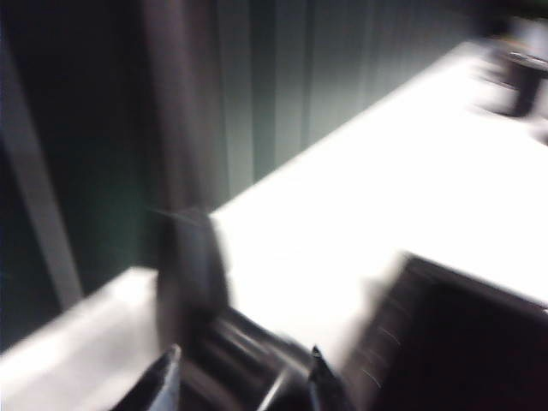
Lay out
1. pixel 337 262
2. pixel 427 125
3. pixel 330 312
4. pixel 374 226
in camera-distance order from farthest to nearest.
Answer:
pixel 427 125 > pixel 374 226 > pixel 337 262 > pixel 330 312

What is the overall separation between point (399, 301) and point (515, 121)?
2.134 ft

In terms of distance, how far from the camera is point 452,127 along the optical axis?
29.27 inches

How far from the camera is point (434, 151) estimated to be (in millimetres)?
631

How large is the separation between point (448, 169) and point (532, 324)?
30.2 cm

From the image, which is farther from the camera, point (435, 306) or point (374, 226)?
point (374, 226)

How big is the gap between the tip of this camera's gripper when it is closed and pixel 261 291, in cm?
23.4

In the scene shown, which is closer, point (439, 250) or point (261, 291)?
point (261, 291)

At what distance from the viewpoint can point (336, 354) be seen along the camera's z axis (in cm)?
27.5

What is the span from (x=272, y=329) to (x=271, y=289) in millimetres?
42

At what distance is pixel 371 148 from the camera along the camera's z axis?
0.53 meters

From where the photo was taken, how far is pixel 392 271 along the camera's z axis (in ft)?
1.18

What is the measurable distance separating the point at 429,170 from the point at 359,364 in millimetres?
373

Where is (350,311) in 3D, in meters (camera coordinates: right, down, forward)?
(0.056, 0.084, 0.313)

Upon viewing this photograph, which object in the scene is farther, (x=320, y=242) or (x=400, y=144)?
(x=400, y=144)

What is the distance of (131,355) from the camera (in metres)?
0.23

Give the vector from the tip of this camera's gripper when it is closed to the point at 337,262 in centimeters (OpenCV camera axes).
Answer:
(6.3, 1.5, 27.2)

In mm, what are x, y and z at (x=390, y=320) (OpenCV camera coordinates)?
(84, 88, 300)

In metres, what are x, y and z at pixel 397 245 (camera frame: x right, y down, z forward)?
(0.119, 0.040, 0.397)

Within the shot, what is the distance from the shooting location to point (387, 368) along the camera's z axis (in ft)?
0.86

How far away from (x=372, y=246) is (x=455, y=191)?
0.614ft

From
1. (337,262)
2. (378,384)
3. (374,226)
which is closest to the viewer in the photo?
(378,384)

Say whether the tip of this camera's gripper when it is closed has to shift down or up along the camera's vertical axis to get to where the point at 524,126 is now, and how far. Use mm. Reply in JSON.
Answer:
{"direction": "up", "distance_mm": 195}

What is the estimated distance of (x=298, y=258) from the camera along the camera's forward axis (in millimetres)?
369

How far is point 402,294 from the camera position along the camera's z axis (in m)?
0.33

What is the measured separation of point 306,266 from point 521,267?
207 mm

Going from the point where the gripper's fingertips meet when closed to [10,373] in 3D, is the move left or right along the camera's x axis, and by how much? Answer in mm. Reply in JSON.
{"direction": "left", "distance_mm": 143}
